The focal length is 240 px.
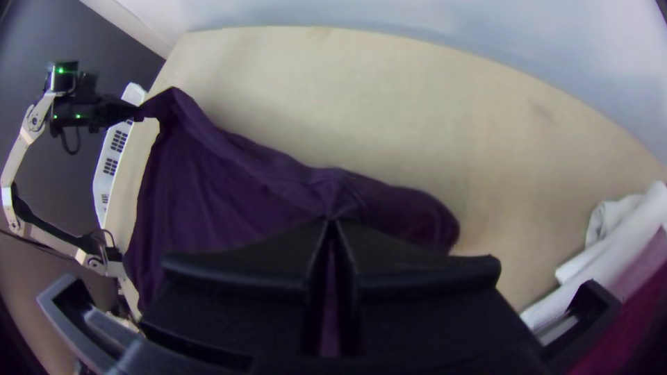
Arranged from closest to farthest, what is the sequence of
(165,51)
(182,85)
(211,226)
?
(211,226) < (182,85) < (165,51)

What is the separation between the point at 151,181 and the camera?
387mm

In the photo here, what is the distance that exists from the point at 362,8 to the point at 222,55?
291mm

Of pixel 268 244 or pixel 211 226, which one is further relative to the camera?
pixel 211 226

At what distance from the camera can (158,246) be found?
0.32 metres

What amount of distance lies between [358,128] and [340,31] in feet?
0.52

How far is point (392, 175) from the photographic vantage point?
0.22 metres

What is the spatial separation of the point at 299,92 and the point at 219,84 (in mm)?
189

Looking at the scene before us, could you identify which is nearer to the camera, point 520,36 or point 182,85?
point 520,36

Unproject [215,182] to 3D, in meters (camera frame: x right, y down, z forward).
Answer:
(-0.167, 0.033, 0.307)

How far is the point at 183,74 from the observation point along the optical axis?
0.47 m

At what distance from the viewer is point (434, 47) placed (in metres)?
0.24

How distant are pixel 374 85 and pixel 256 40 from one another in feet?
0.84

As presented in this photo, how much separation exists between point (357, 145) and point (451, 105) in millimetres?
106

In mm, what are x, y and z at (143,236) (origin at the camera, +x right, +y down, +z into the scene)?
(-379, 154, 343)

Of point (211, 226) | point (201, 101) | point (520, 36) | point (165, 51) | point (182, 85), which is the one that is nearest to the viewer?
point (520, 36)

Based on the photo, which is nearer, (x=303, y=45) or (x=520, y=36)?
(x=520, y=36)

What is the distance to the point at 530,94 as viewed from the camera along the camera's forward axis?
18.2cm

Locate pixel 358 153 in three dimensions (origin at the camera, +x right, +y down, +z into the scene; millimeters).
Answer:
(25, -6, 241)

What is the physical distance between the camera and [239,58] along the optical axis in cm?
37.9

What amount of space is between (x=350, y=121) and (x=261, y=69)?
0.606 ft

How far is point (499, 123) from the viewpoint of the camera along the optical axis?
19.2 centimetres

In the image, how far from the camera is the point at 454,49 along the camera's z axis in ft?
0.75
